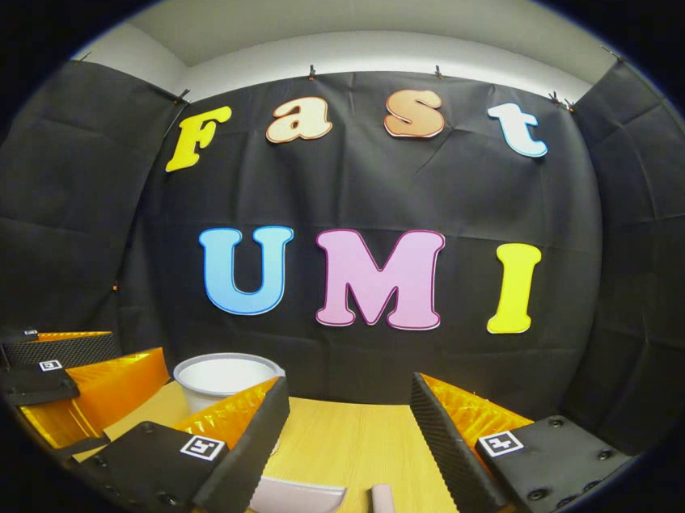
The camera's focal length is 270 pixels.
I need to know: is the surface at (463, 141) over 30 centimeters from the camera?
Yes.
I need to know: is the surface at (234, 274) over 43 centimeters from the camera?
Yes.
I need to know: is the surface at (471, 254) over 90 centimeters from the camera?
No.
I need to know: is the surface at (268, 144) over 30 centimeters from the camera?
Yes.
I need to know: is the surface at (200, 418) over 4 centimeters from the camera?
Yes.
I need to know: is the surface at (169, 312) over 29 centimeters from the camera?
Yes.
distance camera the surface at (248, 220)
In cm, please. A rough figure will do.
62 centimeters.
